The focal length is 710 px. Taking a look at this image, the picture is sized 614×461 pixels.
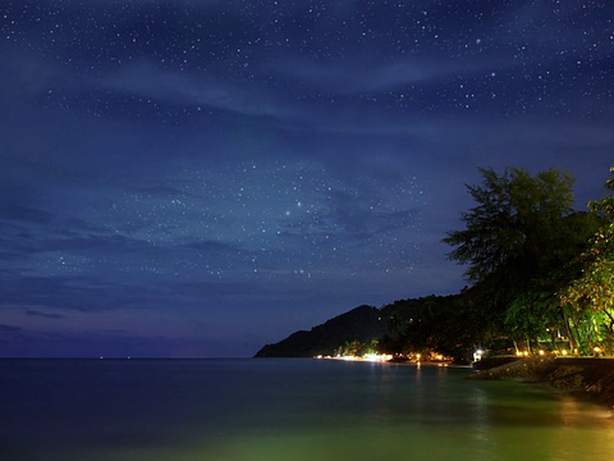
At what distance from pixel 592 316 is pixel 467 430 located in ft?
93.7

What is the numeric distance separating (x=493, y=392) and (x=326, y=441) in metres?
24.0

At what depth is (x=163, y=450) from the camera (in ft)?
74.5

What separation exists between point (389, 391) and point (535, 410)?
21875mm

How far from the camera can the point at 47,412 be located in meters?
39.6

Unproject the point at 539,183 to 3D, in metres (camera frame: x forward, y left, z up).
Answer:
(51.37, -16.61, 3.34)

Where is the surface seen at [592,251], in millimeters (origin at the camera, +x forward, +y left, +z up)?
(21076, -8381, -619)

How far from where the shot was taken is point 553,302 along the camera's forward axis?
1857 inches

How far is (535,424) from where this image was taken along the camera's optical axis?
25.4 m

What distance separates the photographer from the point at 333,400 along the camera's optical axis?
44.9m

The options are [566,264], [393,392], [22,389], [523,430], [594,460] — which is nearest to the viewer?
[594,460]

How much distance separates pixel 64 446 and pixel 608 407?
2156cm

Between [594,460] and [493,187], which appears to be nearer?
[594,460]

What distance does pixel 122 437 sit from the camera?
26.6 meters

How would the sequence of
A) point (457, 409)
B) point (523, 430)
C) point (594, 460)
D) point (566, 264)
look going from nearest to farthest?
point (594, 460), point (523, 430), point (457, 409), point (566, 264)

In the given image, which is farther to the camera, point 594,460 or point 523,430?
point 523,430

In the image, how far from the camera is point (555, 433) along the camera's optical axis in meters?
22.6

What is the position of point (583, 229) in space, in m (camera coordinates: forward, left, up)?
(49.79, -19.18, 0.05)

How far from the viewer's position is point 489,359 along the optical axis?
244 feet

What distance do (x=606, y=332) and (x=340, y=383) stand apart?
2467 centimetres

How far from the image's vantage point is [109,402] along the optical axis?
4720cm

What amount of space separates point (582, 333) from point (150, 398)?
1291 inches

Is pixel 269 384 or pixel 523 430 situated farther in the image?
pixel 269 384
